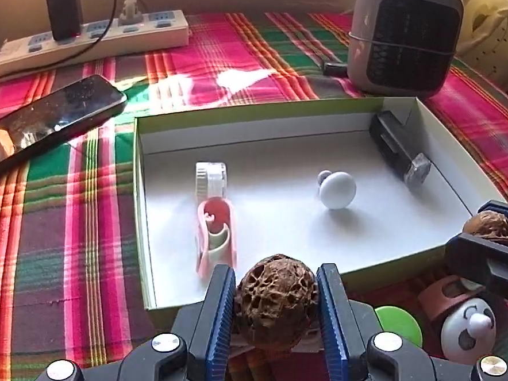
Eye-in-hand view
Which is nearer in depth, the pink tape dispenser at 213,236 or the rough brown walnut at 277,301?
the rough brown walnut

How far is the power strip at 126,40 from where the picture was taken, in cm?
36.6cm

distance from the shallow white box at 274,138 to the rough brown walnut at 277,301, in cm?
19.6cm

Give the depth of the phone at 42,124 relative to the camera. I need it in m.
0.256m

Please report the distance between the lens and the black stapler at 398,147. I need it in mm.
260mm

